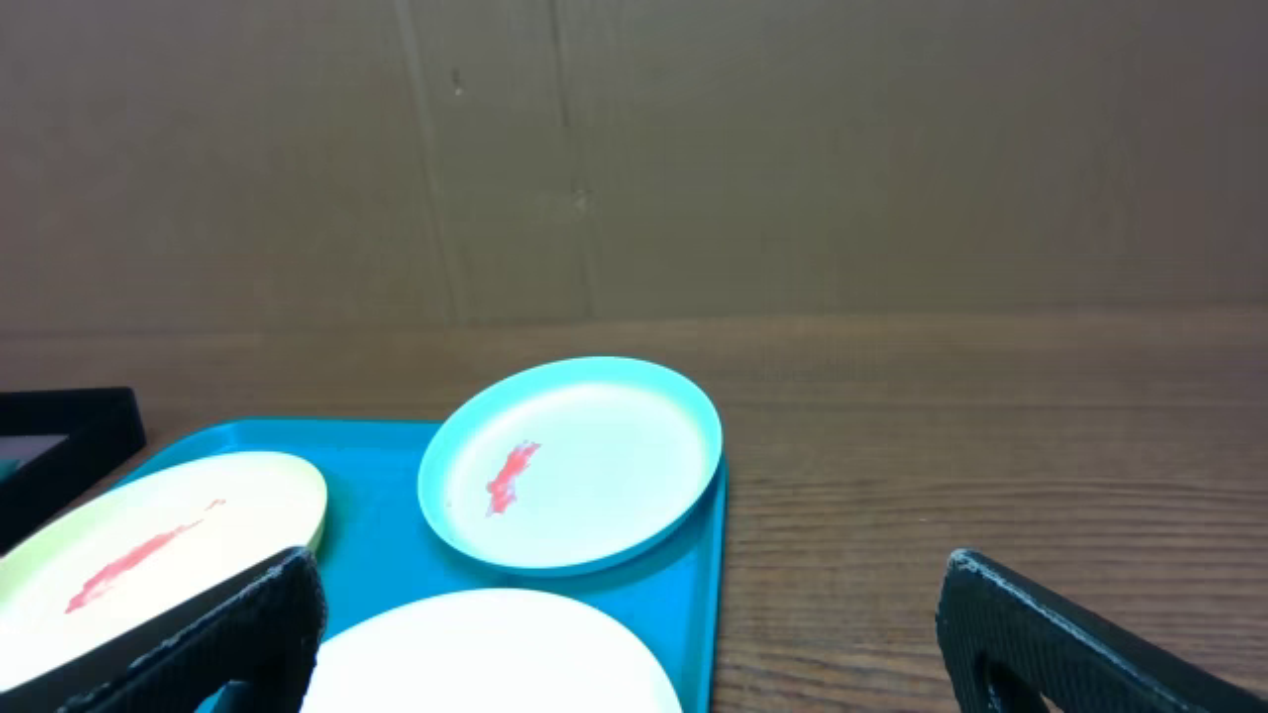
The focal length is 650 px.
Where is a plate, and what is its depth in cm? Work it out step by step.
Pixel: (569, 462)
Endpoints: (423, 507), (719, 426)
Size in pixels = sqrt((719 - 423)**2 + (507 - 426)**2) = 307 px
Real size ~ 18.2 cm
Distance from the camera = focal length * real size / size in pixels = 650 * 18.2 / 307 = 38.5 cm
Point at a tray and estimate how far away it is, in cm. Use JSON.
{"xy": [389, 565], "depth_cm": 35.8}
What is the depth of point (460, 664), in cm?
28.6
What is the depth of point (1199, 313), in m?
0.529
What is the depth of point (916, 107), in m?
0.521
